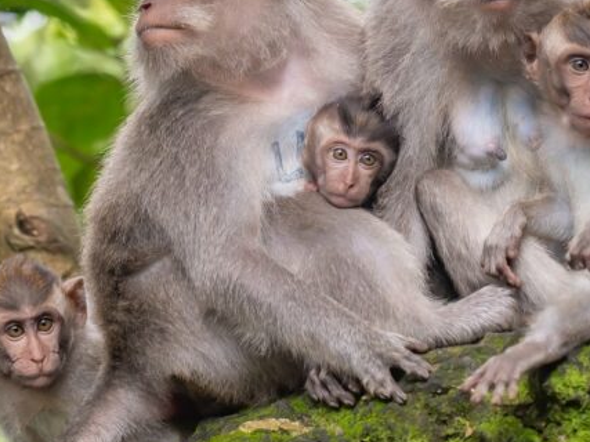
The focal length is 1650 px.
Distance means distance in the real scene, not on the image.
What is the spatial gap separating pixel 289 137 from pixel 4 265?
98 cm

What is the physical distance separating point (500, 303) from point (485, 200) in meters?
0.36

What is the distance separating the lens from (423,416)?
383cm

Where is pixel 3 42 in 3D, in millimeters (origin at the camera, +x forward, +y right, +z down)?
(5191, -916, -563)

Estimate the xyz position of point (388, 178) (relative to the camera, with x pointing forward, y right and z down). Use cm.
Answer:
(490, 28, -13)

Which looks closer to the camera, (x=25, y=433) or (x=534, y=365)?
(x=534, y=365)

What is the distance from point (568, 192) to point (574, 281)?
254mm

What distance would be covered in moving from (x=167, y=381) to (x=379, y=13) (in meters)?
1.28

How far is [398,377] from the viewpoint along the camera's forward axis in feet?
13.5

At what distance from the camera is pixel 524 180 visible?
4.73 meters

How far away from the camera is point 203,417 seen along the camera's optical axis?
4758 mm

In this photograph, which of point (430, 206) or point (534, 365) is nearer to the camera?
point (534, 365)

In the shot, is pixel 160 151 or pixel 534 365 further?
pixel 160 151

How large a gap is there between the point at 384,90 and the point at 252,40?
42 cm

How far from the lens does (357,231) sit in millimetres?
4670

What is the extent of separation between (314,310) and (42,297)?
1.10 m

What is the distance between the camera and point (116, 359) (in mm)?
4717

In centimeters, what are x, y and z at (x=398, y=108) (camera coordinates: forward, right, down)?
(483, 30, -33)

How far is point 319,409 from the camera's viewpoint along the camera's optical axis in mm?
4064

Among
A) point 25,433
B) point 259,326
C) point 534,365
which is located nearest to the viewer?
point 534,365

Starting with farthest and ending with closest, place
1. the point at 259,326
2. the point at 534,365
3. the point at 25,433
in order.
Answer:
1. the point at 25,433
2. the point at 259,326
3. the point at 534,365

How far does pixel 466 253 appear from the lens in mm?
4679

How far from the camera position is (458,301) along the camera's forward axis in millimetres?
4618
